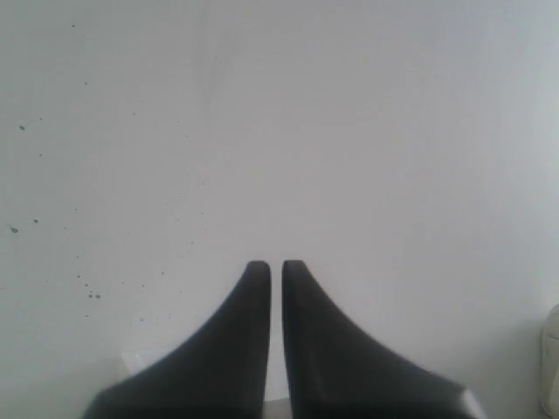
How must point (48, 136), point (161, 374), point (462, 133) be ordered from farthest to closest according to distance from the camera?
point (462, 133)
point (48, 136)
point (161, 374)

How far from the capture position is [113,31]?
57.6 cm

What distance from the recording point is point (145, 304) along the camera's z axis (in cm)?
62.7

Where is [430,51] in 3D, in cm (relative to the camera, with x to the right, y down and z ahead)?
(27.9, -25.3, 79.3)

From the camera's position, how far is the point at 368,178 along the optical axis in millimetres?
764

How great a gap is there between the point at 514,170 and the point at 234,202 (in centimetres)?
61.7

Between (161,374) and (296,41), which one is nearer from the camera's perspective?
(161,374)

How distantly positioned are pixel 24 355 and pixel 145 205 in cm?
24.2

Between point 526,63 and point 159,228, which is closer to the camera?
point 159,228

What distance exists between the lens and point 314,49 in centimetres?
69.7

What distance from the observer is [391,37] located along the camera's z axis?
75.7 centimetres

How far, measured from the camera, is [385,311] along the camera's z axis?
0.808 metres

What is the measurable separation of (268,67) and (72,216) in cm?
35.5

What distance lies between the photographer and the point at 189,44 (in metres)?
0.616

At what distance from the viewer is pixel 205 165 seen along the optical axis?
0.643 metres

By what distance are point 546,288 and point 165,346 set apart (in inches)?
34.21

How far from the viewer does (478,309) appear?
91.7 cm

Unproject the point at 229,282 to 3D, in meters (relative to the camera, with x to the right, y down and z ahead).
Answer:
(-0.077, 0.146, 0.682)

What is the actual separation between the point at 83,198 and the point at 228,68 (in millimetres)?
275

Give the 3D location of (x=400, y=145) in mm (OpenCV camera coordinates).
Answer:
(223, -82, 785)

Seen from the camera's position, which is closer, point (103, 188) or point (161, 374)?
point (161, 374)

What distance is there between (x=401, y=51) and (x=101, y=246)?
0.588 metres

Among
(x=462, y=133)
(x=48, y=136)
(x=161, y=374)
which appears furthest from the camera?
(x=462, y=133)
